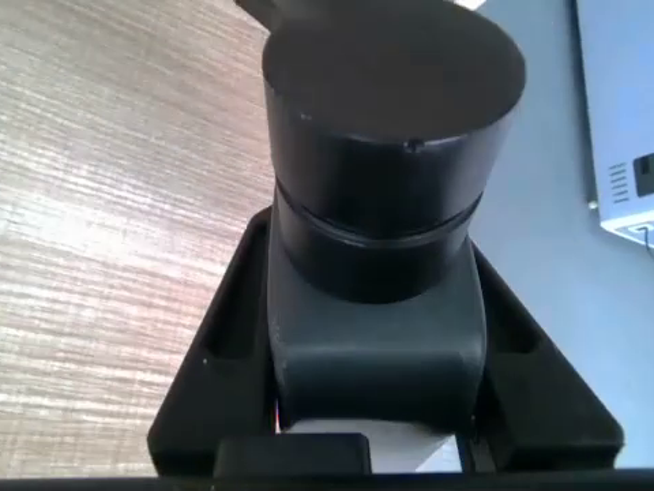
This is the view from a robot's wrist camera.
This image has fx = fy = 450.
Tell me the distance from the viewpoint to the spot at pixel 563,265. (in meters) 1.642 m
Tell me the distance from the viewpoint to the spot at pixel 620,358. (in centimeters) 173.0 cm
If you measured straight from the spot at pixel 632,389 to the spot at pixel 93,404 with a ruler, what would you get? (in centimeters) 208.0 cm
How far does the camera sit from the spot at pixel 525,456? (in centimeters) 6.8 cm
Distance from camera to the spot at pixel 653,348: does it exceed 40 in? yes
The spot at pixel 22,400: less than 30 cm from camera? yes
